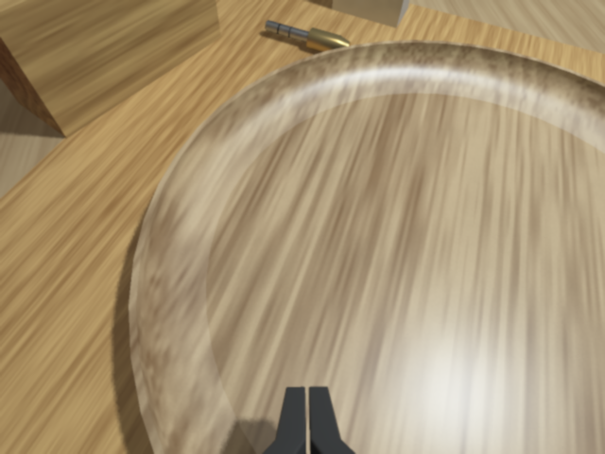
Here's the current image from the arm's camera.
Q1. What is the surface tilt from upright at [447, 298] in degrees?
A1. 90°

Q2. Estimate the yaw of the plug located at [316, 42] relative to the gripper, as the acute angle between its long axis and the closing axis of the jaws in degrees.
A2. 24°

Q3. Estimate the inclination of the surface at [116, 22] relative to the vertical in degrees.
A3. 0°

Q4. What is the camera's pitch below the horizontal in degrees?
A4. 58°

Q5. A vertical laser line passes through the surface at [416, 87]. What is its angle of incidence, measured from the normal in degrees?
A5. 21°

